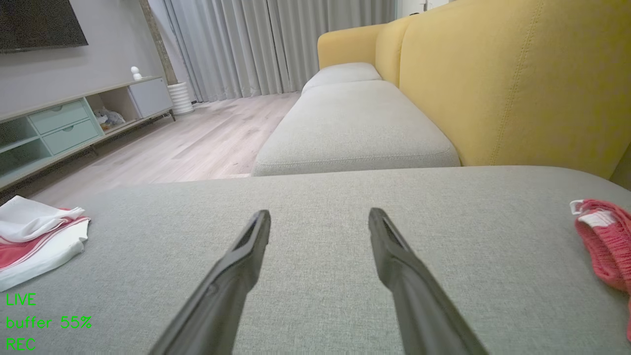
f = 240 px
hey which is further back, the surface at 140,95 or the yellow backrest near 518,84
the surface at 140,95

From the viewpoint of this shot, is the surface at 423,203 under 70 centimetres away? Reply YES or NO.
YES

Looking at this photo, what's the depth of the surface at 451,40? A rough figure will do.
70 centimetres

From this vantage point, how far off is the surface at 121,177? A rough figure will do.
160 centimetres

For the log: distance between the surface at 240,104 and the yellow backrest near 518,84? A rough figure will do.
331 centimetres

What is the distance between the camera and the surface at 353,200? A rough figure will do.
37 centimetres

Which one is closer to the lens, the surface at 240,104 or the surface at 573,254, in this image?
the surface at 573,254

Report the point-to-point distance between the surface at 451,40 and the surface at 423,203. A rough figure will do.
64 centimetres

